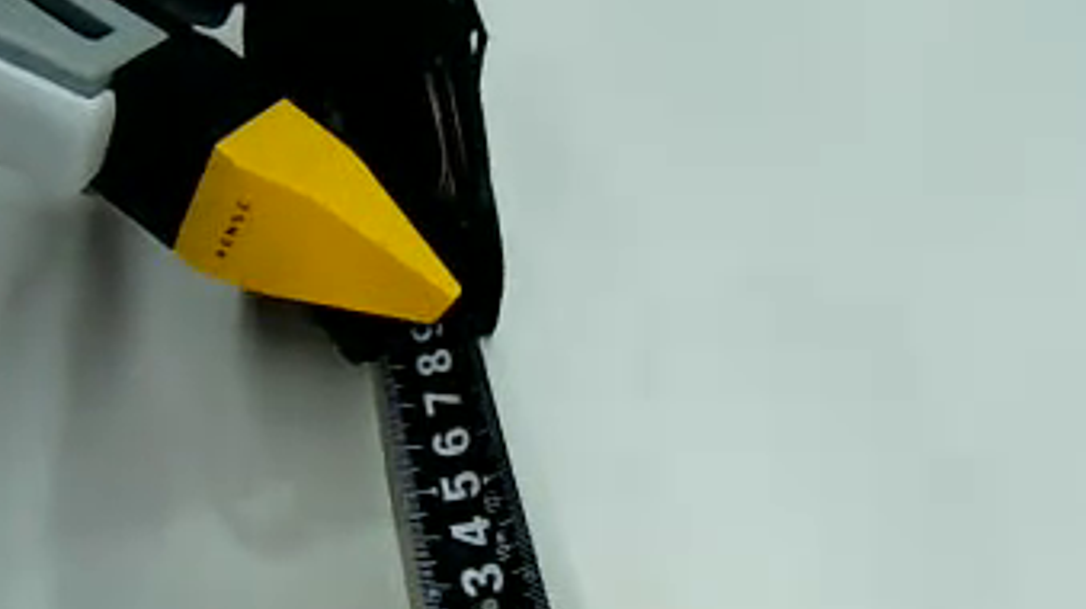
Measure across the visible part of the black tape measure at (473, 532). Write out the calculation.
Physical size ≈ 2.2 cm
Edge pixels: (408, 551), (522, 519)
Size in pixels = √((522 − 408)² + (551 − 519)²) = 118 px
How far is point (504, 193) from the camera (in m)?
0.194
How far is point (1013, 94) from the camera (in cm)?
21.9
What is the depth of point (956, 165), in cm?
19.4
